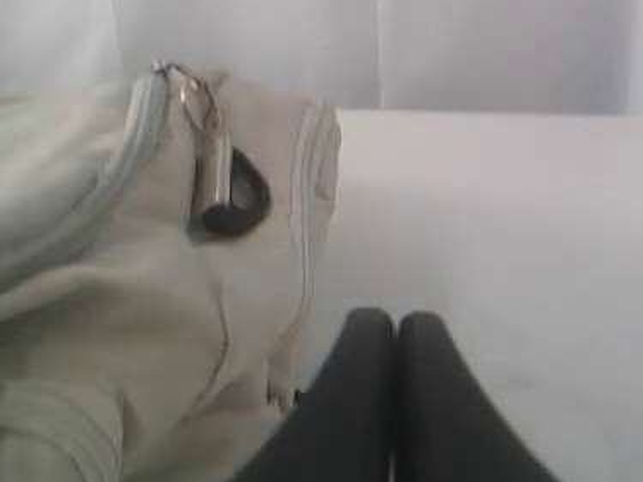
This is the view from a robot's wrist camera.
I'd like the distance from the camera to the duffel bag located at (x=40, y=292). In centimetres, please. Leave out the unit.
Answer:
27.0
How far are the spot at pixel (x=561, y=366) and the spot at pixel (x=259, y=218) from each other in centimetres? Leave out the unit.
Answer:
19.0
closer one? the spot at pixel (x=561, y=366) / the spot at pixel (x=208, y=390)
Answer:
spot at pixel (x=208, y=390)
